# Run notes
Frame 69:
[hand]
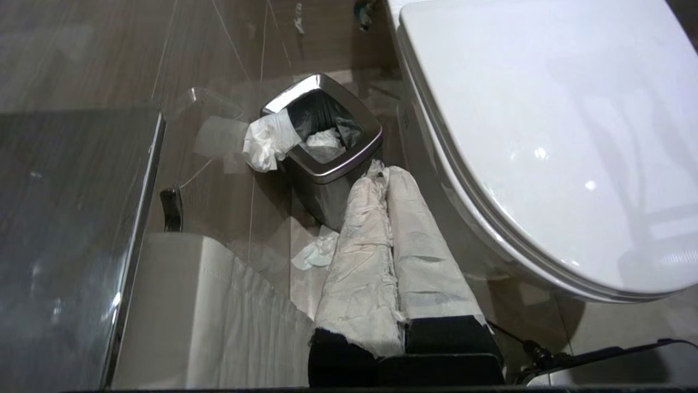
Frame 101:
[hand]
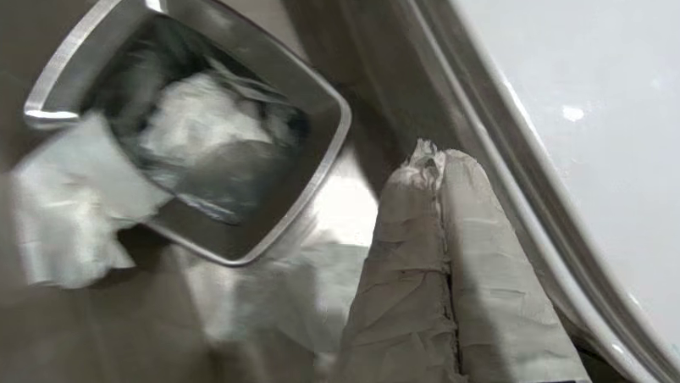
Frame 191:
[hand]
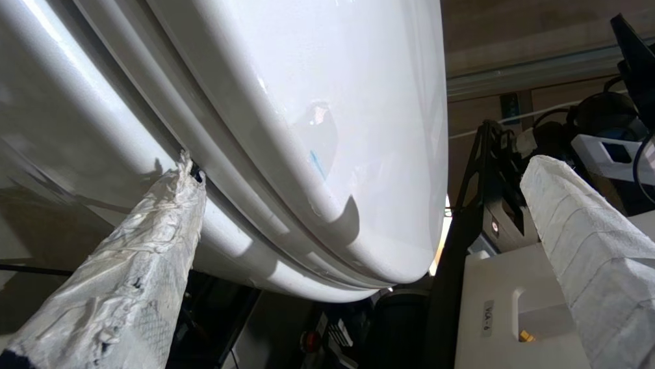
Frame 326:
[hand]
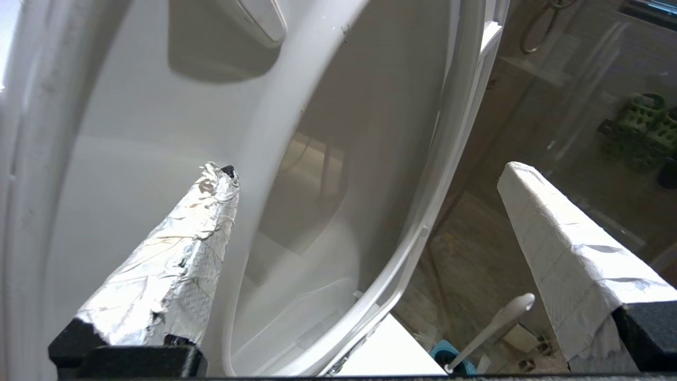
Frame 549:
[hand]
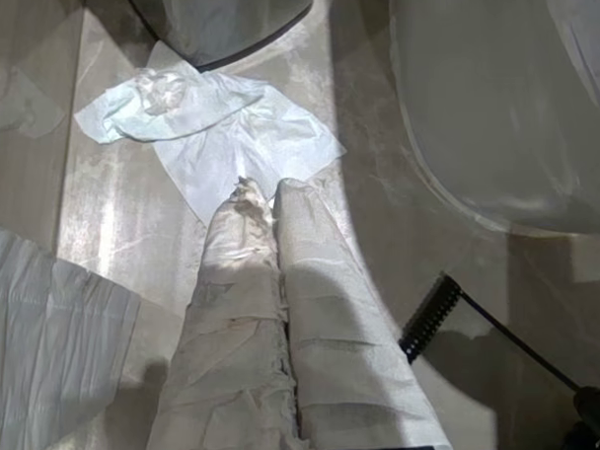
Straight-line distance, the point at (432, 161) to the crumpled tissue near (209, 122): 0.23 metres.
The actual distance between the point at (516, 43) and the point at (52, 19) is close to 0.40 metres.
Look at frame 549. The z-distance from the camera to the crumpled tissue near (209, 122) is 0.66 metres.
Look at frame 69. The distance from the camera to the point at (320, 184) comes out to 0.66 metres.
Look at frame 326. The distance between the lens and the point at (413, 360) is 0.47 metres.
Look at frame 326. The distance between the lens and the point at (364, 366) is 0.44 metres.
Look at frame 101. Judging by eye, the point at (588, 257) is 0.29 metres from the camera.
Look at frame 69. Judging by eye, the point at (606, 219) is 0.40 metres from the camera.
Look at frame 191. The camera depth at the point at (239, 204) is 0.13 metres.
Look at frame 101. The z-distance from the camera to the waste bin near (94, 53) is 0.46 metres.
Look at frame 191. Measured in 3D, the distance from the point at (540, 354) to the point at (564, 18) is 1.74 metres.
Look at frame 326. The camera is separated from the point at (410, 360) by 0.47 metres.
